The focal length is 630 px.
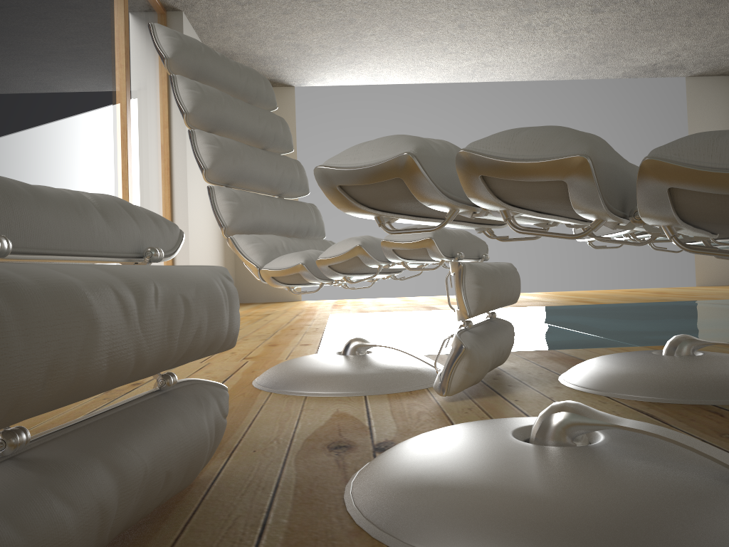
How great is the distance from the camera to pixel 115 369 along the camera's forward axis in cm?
55

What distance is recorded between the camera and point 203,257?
18.1 feet

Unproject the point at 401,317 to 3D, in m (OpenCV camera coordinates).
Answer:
(0.24, 0.40, 3.98)

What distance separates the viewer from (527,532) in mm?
599

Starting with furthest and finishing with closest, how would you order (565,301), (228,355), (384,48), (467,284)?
(384,48) > (565,301) > (228,355) > (467,284)

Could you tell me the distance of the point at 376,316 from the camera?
412cm

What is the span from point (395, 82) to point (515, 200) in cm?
686

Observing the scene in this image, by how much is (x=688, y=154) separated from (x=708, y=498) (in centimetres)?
37

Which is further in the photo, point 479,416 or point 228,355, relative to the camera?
point 228,355

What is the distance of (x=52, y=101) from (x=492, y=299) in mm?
2557

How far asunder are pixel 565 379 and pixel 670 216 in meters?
1.08

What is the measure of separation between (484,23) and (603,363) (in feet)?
15.4

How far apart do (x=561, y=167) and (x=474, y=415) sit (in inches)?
31.1

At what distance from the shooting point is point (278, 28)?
550 cm

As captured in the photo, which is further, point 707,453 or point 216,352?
point 216,352

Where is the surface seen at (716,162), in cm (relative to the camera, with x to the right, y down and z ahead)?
(26, -7, 47)

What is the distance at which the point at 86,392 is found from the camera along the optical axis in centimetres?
53

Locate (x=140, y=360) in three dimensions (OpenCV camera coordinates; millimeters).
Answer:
(-212, 101, 599)

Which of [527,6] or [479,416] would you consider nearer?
[479,416]

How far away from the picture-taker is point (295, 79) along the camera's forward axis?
22.8 feet

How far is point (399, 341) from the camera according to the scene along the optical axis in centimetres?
258

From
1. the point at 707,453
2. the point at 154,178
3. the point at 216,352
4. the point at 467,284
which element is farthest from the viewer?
the point at 154,178

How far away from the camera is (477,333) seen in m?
1.49
